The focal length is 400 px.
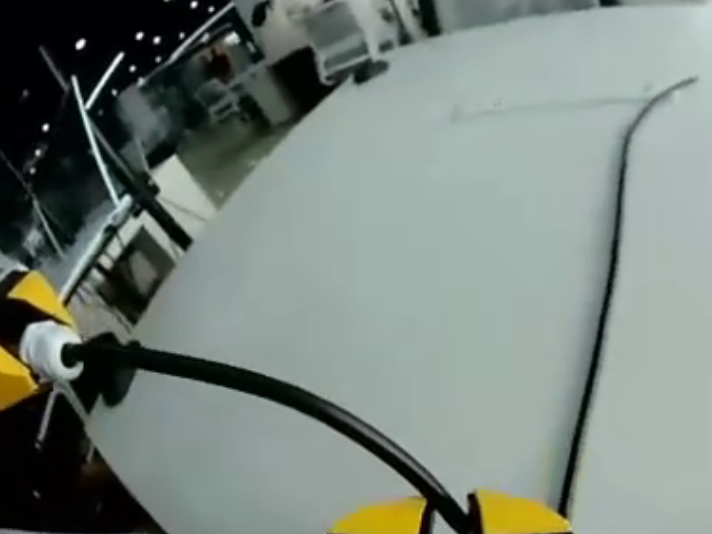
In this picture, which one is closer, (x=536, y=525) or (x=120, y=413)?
(x=536, y=525)

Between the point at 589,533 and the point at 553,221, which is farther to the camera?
the point at 553,221

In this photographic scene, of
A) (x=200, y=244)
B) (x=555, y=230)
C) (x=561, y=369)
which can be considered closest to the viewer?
(x=561, y=369)

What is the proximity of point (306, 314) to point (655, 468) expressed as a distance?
0.309m

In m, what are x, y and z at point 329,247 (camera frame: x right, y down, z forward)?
(-0.029, -0.021, 0.436)

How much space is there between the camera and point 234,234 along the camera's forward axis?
24.23 inches

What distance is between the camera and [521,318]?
0.824 ft

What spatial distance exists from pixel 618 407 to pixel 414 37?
11.845 ft

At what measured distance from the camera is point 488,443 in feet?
0.667

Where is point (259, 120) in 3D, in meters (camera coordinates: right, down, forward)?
(-1.145, -1.649, 4.284)

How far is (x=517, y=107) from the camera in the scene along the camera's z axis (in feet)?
1.538

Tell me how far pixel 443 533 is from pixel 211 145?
199.75 inches

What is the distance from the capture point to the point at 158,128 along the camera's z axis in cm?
458.1

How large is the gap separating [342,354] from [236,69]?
5.279 meters

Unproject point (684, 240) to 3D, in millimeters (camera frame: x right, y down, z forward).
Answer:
(231, -25, 217)

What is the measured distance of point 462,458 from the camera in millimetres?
205

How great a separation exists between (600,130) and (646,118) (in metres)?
0.058

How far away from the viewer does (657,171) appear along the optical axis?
10.74 inches

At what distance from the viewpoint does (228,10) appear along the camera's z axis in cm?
432.0

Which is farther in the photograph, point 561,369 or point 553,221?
point 553,221

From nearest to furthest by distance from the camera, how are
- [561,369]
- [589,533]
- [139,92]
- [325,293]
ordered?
[589,533] → [561,369] → [325,293] → [139,92]

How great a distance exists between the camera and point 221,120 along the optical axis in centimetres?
444.9

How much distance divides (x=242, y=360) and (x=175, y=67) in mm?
5447
